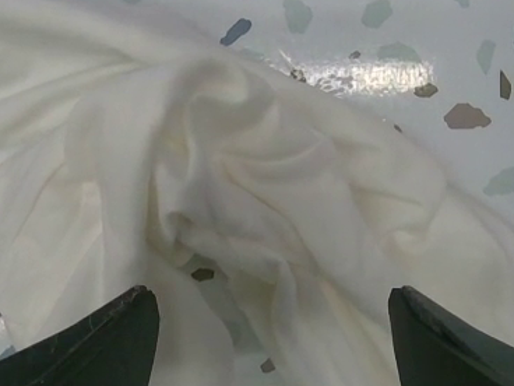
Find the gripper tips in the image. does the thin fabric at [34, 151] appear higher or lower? higher
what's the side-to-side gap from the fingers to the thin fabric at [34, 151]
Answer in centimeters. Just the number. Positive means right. -7.7
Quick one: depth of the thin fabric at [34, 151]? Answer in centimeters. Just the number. 17.6
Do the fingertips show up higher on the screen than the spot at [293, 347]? yes
